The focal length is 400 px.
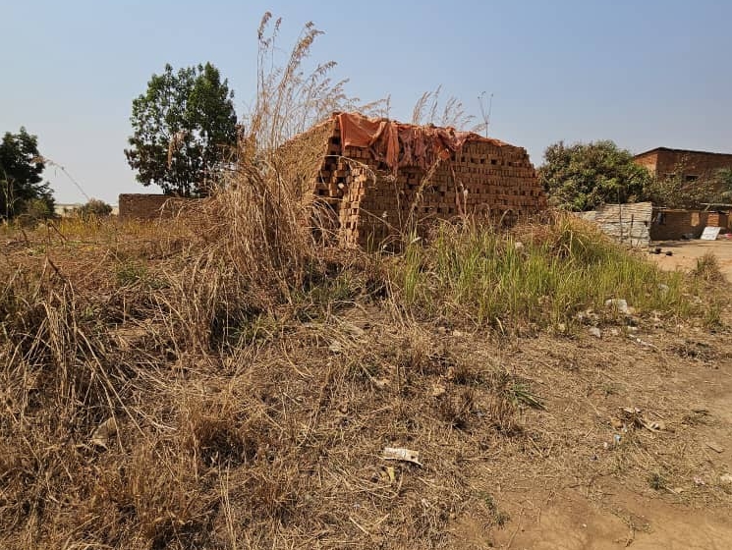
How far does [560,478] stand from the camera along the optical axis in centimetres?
208

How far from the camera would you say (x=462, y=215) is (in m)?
4.86

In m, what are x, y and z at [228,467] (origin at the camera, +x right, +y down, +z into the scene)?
(-0.65, 0.91, 1.91)

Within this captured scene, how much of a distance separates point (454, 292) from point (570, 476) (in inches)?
73.2

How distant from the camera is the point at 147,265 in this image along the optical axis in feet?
10.7

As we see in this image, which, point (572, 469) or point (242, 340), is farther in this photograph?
point (242, 340)

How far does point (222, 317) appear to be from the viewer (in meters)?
2.89

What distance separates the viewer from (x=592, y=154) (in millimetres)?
15361

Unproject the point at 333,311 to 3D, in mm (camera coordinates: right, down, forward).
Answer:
(-257, 292, 3199)

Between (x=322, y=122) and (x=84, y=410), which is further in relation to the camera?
(x=322, y=122)

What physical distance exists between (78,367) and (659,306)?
5.38 metres

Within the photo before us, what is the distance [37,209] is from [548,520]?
494 cm

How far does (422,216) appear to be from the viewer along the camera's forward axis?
5048 mm

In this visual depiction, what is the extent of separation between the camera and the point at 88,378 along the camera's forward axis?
7.27 feet

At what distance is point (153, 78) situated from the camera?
17.9 m

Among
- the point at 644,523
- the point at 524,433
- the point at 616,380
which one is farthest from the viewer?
the point at 616,380

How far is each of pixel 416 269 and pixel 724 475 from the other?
2.45m

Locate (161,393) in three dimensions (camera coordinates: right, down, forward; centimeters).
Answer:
(-116, 67, 229)

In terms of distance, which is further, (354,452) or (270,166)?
(270,166)

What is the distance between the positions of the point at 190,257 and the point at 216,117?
16.9 meters

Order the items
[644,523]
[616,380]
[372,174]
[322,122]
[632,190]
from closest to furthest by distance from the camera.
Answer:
1. [644,523]
2. [616,380]
3. [372,174]
4. [322,122]
5. [632,190]

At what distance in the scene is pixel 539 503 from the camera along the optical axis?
1913 millimetres

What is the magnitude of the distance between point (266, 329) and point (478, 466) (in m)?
1.61
